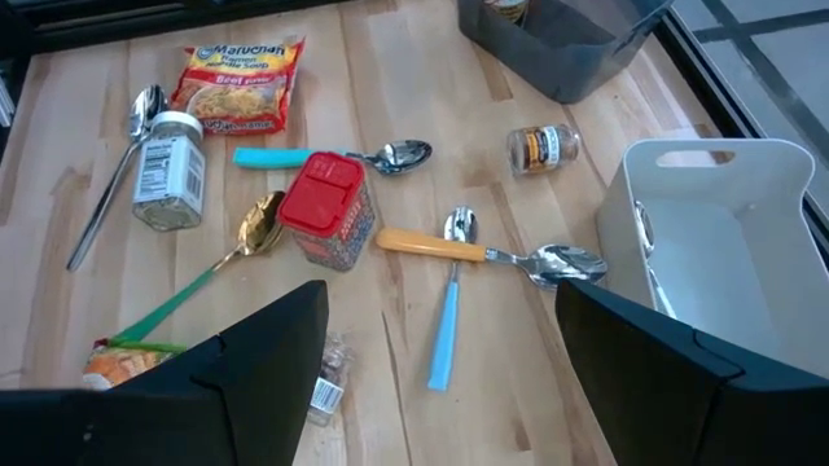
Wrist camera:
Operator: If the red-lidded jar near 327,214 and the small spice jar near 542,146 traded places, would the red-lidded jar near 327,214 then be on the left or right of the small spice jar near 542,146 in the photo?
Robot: right
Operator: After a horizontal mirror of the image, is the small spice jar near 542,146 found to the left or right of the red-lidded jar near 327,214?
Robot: left
